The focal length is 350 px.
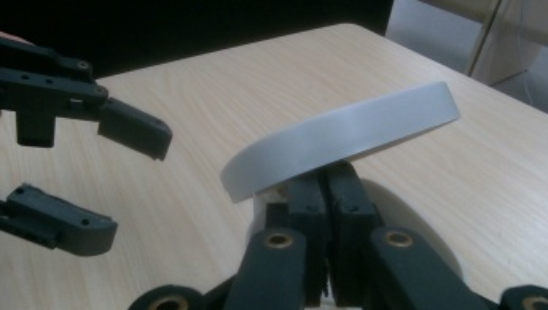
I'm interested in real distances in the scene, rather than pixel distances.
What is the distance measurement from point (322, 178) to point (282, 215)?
1.7 centimetres

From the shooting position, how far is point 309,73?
45.3 cm

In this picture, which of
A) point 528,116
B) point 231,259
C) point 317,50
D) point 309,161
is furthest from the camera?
point 317,50

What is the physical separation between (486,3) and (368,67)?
1.280m

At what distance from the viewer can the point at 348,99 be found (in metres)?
0.406

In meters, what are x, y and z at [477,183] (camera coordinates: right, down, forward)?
(0.181, 0.026, 0.301)

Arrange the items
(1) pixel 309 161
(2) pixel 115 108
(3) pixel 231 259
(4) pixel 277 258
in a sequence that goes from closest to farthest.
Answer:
(4) pixel 277 258, (1) pixel 309 161, (2) pixel 115 108, (3) pixel 231 259

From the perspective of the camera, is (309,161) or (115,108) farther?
(115,108)

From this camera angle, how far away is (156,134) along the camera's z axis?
199 mm

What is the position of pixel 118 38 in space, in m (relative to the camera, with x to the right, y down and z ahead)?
(-0.345, -0.259, 0.782)

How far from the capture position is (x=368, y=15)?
129.0 cm

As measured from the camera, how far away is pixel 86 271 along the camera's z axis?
23.8cm

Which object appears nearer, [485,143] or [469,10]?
[485,143]

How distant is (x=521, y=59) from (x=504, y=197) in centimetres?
177.5

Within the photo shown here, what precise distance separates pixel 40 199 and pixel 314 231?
0.116m

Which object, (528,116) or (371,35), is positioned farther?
(371,35)

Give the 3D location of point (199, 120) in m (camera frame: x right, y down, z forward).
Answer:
(-0.079, -0.037, 0.375)

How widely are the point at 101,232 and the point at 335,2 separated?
1197 millimetres

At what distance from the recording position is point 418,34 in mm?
2066

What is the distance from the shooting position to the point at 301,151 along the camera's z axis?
0.090 meters

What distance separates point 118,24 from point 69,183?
0.584 meters

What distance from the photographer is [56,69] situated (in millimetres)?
189

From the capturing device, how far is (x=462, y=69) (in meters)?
1.700
